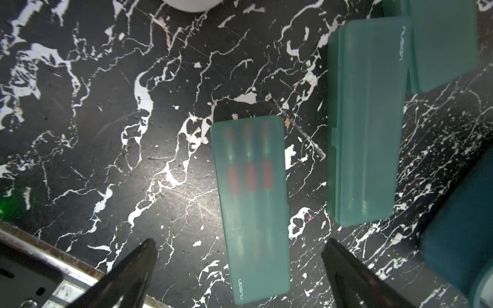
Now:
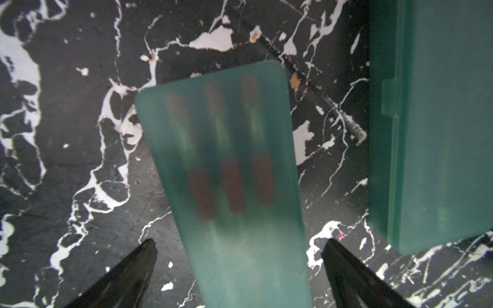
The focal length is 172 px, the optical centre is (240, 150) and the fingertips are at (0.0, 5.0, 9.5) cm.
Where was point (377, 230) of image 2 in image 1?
[331, 214]
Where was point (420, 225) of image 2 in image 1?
[351, 209]
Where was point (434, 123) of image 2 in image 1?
[355, 152]
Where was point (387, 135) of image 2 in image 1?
[334, 157]
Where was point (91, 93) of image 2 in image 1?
[177, 119]
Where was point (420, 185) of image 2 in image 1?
[350, 186]
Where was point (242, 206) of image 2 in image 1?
[256, 186]
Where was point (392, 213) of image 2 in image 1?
[337, 201]
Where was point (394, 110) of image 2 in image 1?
[336, 144]
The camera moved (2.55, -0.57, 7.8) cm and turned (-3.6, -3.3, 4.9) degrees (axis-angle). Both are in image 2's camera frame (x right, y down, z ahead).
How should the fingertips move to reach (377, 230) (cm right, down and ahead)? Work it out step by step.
In image 1: (331, 214)
Lens distortion: small
Without the rotation = (331, 214) rotated by (3.6, 3.3, -4.9) degrees = (347, 195)
Shift in y = 195 − 230 = -35 px
Pixels from centre = 195 − 150 = 45 px
Depth = (focal length × move down − pixels from centre × move ahead) / shift = (172 × (-0.57) − 45 × 7.8) / (-35) = (-98.04 − 351) / (-35) = -449.04 / (-35) = 12.8 cm
Right of the camera ≈ 10.2 cm
Down from the camera ≈ 5.6 cm
From the fingertips = (right, down, depth) − fingertips = (10.2, 5.6, 12.8) − (0.0, 5.0, 9.5) = (10.2, 0.6, 3.3) cm
Is that point where the fingertips would close? no
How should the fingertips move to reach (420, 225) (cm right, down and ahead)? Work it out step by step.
In image 1: (351, 209)
Lens distortion: small
Without the rotation = (351, 209) rotated by (3.6, 3.3, -4.9) degrees = (368, 189)
Shift in x = 368 − 420 = -52 px
Pixels from centre = 368 − 240 = 128 px
Depth = (focal length × move right − pixels from centre × move ahead) / shift = (172 × 2.55 − 128 × 7.8) / (-52) = (438.6 − 998.4) / (-52) = -559.8 / (-52) = 10.8 cm
Right of the camera ≈ 11.3 cm
Down from the camera ≈ 4.4 cm
From the fingertips = (right, down, depth) − fingertips = (11.3, 4.4, 10.8) − (0.0, 5.0, 9.5) = (11.3, -0.6, 1.3) cm
Is that point where the fingertips would close? no
